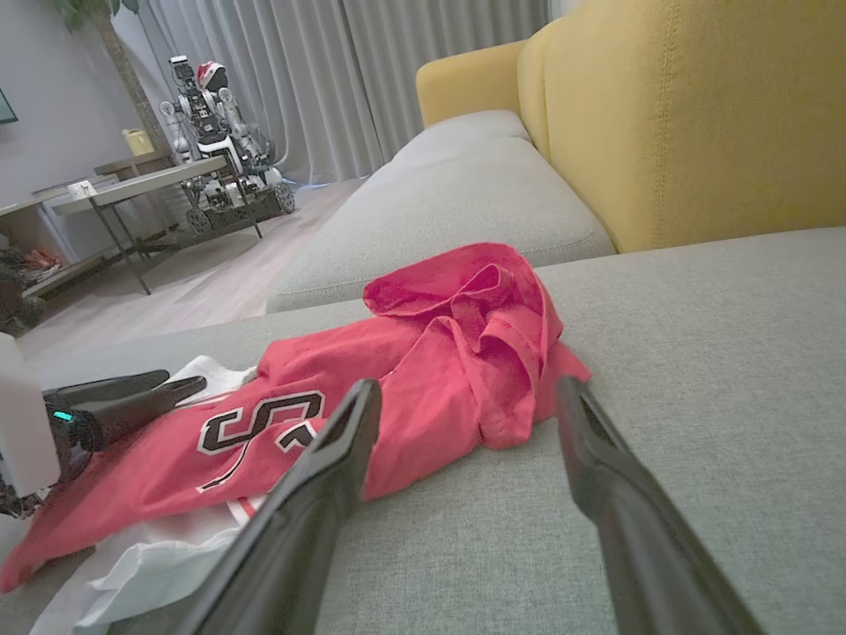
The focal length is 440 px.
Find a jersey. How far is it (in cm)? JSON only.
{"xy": [434, 371], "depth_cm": 25.8}
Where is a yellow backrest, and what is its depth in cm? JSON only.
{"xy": [688, 114], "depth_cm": 47.5}
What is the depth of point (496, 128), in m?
1.708
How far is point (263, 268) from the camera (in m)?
1.941
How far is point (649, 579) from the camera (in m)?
0.061
